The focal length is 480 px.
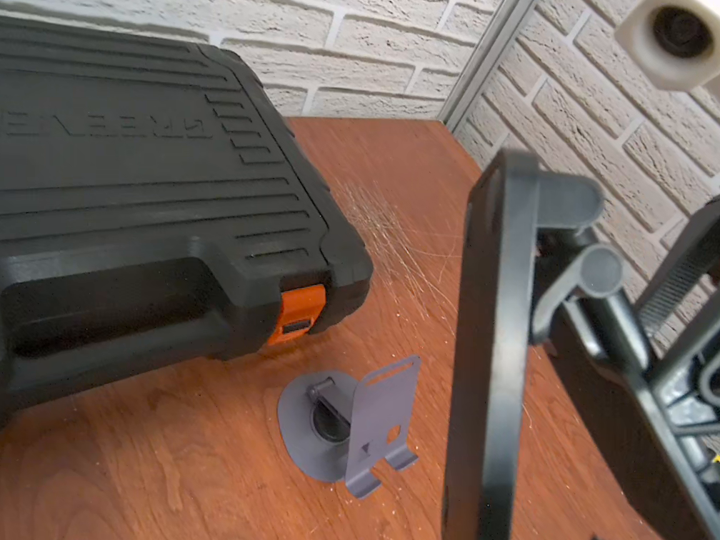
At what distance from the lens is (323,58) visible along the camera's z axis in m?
0.608

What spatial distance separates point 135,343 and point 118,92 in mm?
191

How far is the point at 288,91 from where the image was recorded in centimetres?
61.5

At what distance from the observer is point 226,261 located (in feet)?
1.059

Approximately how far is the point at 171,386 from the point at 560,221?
0.299 metres

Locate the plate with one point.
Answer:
[483,409]

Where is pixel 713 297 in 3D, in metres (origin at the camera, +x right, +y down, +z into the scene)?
(0.098, 0.007, 0.124)

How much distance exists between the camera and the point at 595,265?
0.380 ft

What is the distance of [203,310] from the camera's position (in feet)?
1.095

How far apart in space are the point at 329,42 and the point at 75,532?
519 mm

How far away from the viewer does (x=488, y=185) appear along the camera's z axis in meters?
0.121

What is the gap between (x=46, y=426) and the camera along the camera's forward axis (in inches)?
11.67

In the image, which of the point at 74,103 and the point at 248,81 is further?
the point at 248,81

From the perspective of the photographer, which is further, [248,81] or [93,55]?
[248,81]

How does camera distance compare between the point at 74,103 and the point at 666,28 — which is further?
the point at 74,103

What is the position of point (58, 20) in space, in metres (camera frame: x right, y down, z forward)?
(-0.249, -0.195, 0.437)

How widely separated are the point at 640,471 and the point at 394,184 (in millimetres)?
504

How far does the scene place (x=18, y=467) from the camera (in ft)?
0.914
